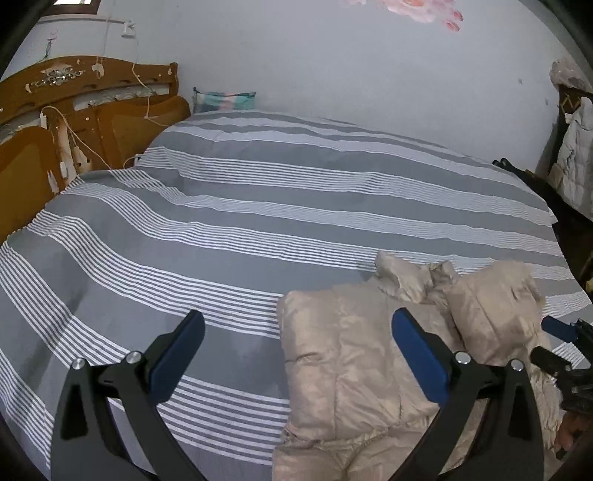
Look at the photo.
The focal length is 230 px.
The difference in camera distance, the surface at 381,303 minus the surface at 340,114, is -89 centimetres.
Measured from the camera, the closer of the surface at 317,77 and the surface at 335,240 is the surface at 335,240.
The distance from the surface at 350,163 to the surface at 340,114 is 64 centimetres.
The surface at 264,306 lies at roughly 34 centimetres from the camera.
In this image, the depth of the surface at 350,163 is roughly 74 centimetres.
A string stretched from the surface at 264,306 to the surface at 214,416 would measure 18 centimetres.
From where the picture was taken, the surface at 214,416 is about 19 centimetres away.
